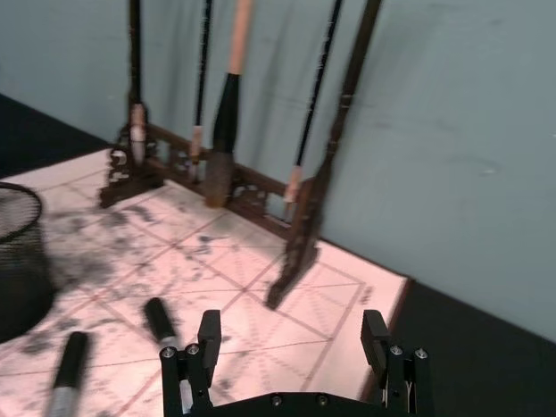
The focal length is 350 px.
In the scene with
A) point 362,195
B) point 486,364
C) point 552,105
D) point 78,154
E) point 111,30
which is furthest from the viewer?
point 78,154

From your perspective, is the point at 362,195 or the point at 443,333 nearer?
the point at 443,333

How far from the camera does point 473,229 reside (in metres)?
0.395

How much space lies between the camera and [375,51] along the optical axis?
0.366m

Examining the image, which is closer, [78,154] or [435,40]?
[435,40]

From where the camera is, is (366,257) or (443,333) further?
(366,257)

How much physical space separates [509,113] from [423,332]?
236 mm

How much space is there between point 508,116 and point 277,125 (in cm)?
24.6

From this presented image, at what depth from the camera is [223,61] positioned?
1.443 feet

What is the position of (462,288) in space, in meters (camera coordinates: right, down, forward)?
(0.230, 0.100, 0.435)

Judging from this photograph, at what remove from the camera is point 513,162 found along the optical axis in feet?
1.141

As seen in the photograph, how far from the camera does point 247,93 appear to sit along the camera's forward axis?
0.441m

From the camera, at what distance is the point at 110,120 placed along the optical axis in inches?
22.09

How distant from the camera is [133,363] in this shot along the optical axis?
29.2 centimetres

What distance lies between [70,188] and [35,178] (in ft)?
0.154

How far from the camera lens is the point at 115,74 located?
0.519m

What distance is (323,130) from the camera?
422 millimetres

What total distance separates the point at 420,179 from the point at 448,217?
5.5 cm

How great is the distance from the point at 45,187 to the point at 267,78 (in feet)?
1.012

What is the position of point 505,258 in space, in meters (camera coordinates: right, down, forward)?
(0.257, 0.057, 0.396)

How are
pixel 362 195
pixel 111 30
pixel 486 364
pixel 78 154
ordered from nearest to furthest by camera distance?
pixel 486 364 → pixel 362 195 → pixel 111 30 → pixel 78 154

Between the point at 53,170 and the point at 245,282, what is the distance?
308mm

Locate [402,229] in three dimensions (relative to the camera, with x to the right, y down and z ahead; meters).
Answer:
(0.153, 0.026, 0.434)
